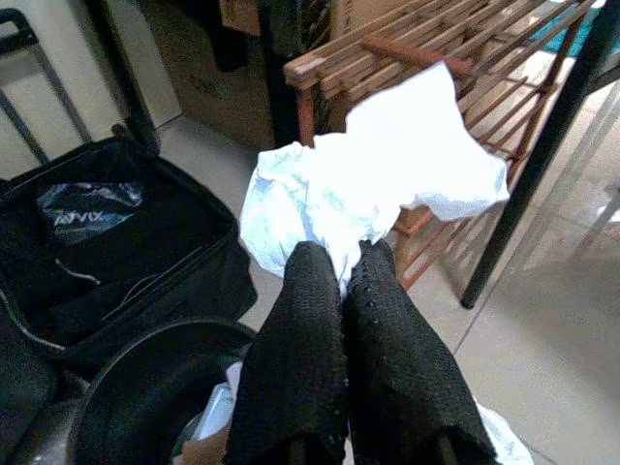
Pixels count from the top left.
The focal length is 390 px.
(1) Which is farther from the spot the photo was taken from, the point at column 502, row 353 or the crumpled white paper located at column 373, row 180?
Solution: The point at column 502, row 353, I'd say.
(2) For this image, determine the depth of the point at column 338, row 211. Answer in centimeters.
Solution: Depth: 9.6 cm.
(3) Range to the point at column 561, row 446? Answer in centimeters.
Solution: About 59.6 cm from the camera.
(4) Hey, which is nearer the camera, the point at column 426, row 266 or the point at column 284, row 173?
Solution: It looks like the point at column 284, row 173 is nearer.
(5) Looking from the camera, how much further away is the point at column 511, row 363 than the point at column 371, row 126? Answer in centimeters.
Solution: Something like 57.3 cm.
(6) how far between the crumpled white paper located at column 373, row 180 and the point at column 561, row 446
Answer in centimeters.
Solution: I'd say 70.7 cm.
